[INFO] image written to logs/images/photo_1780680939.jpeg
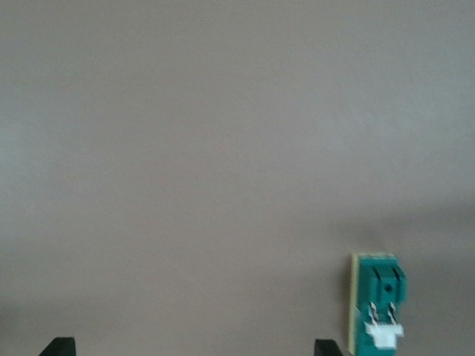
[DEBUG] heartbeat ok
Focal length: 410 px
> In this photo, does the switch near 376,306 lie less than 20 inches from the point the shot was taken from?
yes
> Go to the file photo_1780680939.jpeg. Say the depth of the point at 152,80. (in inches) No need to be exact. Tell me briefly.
18 inches from the camera.
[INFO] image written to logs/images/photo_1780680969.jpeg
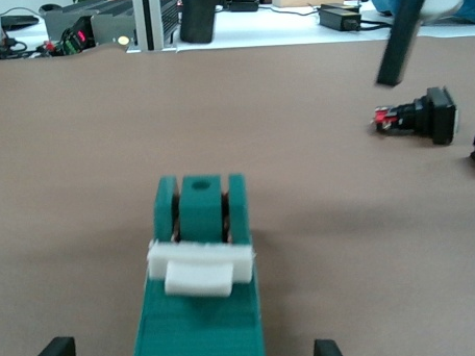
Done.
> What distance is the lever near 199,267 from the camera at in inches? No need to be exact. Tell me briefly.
6 inches from the camera.
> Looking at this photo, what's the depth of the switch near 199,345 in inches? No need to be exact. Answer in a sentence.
The camera is 5 inches from the switch near 199,345.
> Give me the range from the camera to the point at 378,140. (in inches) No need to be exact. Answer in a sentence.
It's roughly 14 inches from the lens.
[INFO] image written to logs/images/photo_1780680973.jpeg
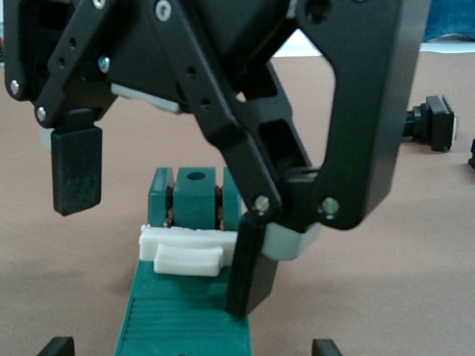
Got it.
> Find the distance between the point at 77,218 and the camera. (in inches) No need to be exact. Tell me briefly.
About 10 inches from the camera.
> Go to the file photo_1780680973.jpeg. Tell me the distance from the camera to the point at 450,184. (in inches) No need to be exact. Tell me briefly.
Maybe 11 inches.
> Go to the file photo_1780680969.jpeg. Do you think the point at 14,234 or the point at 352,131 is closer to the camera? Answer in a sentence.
The point at 14,234 sits closer.
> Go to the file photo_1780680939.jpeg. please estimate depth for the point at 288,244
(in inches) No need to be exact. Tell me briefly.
Estimated at 19 inches.
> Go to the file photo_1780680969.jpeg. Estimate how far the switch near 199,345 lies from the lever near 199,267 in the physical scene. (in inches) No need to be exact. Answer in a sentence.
My estimate is 1 inch.
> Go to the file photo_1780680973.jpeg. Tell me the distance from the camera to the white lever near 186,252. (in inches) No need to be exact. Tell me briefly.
Close to 5 inches.
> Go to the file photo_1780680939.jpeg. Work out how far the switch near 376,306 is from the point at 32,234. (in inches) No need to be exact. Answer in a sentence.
It's about 15 inches.
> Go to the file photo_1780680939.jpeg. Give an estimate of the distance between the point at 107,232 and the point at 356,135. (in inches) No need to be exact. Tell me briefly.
Looks like 12 inches.
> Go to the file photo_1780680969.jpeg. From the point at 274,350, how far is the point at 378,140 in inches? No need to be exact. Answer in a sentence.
It comes to 9 inches.
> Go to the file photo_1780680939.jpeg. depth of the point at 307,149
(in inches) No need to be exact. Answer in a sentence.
Its depth is about 19 inches.
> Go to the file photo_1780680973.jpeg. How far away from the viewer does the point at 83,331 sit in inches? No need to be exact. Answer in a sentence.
It's 6 inches away.
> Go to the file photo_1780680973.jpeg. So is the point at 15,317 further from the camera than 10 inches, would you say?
no
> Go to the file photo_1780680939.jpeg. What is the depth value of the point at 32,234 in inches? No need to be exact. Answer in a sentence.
It's about 17 inches away.
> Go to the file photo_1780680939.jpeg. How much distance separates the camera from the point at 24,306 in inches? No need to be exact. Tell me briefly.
17 inches or so.
